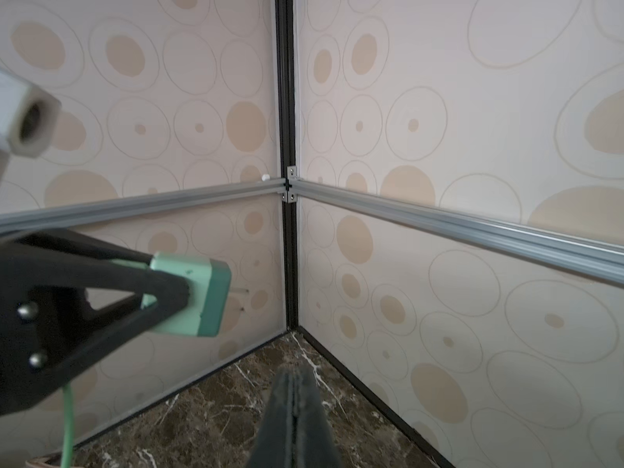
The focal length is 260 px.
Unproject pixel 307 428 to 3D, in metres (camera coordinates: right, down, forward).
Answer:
(-0.001, 0.045, 0.065)

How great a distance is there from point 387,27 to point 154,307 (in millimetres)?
502

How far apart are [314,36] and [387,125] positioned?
0.850 feet

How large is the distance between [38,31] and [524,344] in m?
0.83

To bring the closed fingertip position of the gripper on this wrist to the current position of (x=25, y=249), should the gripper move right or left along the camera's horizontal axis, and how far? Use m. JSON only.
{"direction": "left", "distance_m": 0.120}

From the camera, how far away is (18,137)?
107 mm

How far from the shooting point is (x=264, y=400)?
23.24 inches

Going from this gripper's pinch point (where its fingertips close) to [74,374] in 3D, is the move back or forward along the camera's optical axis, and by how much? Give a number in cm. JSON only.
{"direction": "forward", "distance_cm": 2.1}

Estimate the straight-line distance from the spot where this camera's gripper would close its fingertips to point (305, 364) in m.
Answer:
0.65

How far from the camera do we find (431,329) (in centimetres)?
50.2

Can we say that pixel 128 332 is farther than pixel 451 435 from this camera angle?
No

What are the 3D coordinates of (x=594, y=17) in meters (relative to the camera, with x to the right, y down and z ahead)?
(0.277, -0.200, 0.275)

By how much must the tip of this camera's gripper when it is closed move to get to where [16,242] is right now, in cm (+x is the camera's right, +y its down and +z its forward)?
(-12.8, -4.6, 1.7)

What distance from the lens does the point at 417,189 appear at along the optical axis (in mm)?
455

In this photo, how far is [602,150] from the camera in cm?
29.2

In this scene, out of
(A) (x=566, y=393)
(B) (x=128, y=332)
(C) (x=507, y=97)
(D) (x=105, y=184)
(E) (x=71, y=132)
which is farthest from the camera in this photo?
(D) (x=105, y=184)

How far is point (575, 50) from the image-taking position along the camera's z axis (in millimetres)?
289

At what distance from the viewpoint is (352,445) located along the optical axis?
517 mm

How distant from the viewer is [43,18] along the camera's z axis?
35.8 centimetres

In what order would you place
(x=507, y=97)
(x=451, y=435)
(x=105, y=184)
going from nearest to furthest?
(x=507, y=97) → (x=105, y=184) → (x=451, y=435)

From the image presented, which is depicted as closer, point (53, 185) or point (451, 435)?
point (53, 185)

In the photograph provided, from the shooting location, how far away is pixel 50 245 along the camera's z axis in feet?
0.45

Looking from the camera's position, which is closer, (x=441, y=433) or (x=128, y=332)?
(x=128, y=332)

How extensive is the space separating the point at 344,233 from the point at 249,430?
0.44 meters

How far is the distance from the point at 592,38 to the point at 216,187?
58.5 cm

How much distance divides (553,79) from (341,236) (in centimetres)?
40.8

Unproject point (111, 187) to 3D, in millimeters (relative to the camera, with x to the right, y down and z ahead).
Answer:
(-375, -82, 463)
